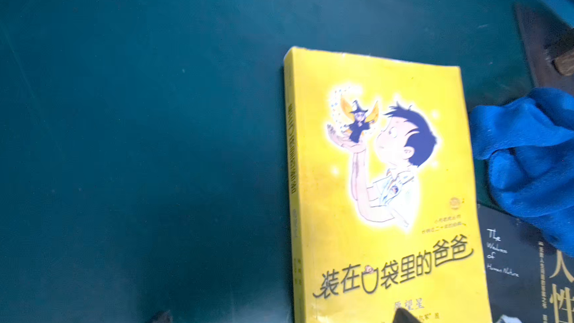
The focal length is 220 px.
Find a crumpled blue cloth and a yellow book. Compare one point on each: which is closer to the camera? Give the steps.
Crumpled blue cloth: at (539, 167), depth ≈ 19.3 cm
Yellow book: at (380, 195), depth ≈ 14.8 cm
Comparison: 14.8 < 19.3
Closer: yellow book
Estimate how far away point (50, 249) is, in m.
0.108
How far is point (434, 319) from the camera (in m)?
0.146
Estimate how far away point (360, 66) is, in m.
0.158
